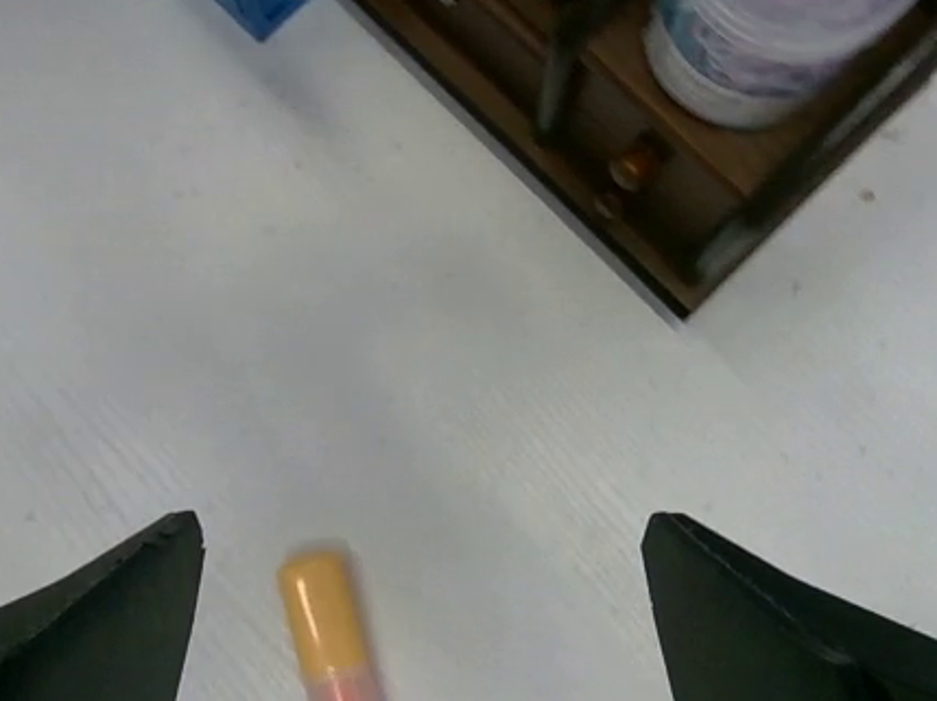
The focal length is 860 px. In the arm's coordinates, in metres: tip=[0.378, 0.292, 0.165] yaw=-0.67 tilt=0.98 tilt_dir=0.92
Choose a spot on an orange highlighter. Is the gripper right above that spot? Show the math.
Orange highlighter: pixel (317, 588)
Spot straight below the gripper: (442, 521)
Error right in the image ~ -0.045 m
Error up in the image ~ -0.024 m
Image right, in the arm's axes = (cos(yaw), sin(yaw)) = (cos(-0.67), sin(-0.67)) = (0.784, -0.621)
Image up, in the arm's axes = (-sin(yaw), cos(yaw)) = (0.621, 0.784)
Move = error right * image right + error up * image up = -0.045 * (0.784, -0.621) + (-0.024) * (0.621, 0.784) = (-0.050, 0.009) m
Target = tip + move = (0.378, 0.292) + (-0.050, 0.009) = (0.328, 0.301) m
Distance to move = sqrt((-0.050)**2 + 0.009**2) = 0.051 m
Lined up (within 0.02 m)? 0.051 >= 0.02, so no
